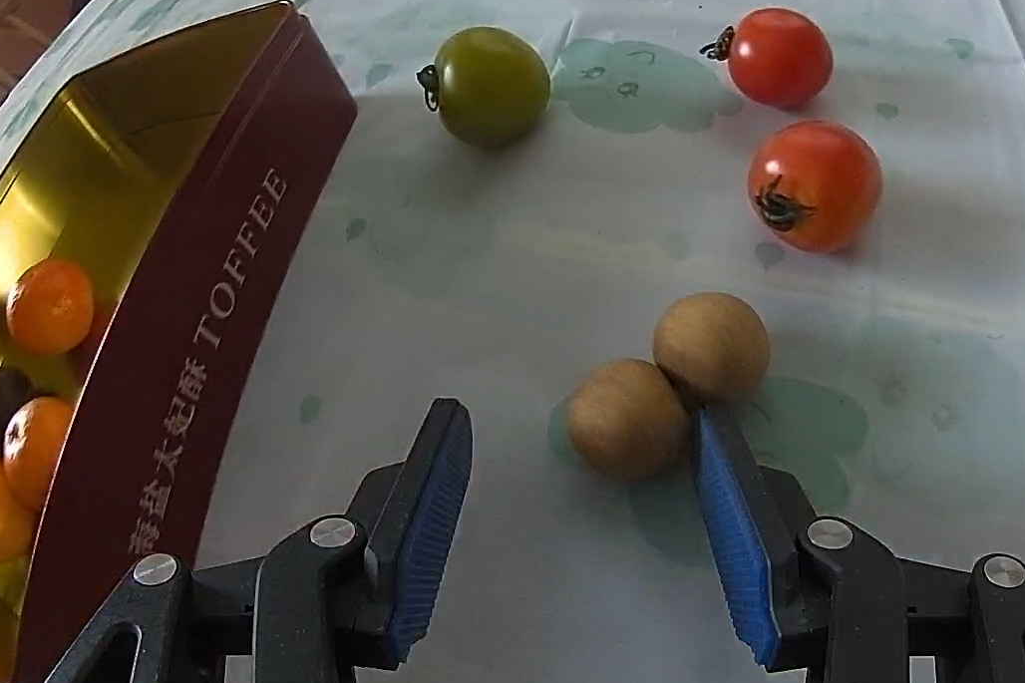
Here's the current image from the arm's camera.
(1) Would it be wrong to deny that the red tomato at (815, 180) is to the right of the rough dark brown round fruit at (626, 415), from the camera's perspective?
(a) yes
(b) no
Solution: (a) yes
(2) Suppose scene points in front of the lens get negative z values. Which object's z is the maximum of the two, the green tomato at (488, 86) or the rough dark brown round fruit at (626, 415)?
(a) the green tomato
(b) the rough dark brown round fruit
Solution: (b) the rough dark brown round fruit
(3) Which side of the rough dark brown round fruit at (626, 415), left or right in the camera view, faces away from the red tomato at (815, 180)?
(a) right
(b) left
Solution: (b) left
